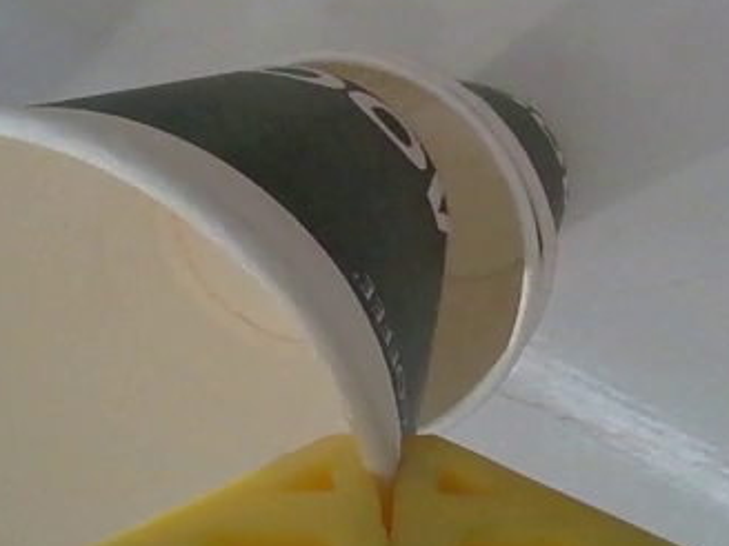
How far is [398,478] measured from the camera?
0.083 metres

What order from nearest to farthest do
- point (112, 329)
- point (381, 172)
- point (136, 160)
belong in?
1. point (136, 160)
2. point (381, 172)
3. point (112, 329)

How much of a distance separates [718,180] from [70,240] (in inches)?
8.05

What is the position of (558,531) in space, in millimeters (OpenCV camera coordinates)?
(16, 21, 73)

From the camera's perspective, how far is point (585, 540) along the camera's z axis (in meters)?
0.072

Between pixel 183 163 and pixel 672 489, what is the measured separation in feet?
0.873

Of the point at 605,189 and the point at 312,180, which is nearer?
the point at 312,180

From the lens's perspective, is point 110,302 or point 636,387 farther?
point 636,387

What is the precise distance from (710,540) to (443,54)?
0.187m

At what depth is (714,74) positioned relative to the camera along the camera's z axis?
0.265 metres

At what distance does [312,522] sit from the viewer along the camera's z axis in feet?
0.246

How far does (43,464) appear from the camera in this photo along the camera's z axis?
14.1cm

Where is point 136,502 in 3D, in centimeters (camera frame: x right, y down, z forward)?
(-3.7, 3.7, 14.7)

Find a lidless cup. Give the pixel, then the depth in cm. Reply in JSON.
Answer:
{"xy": [7, 393], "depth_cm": 14.0}

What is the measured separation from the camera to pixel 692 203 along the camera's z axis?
277 millimetres

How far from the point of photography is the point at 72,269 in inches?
6.01

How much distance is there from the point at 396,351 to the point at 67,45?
30.2cm

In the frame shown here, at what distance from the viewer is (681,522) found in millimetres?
304
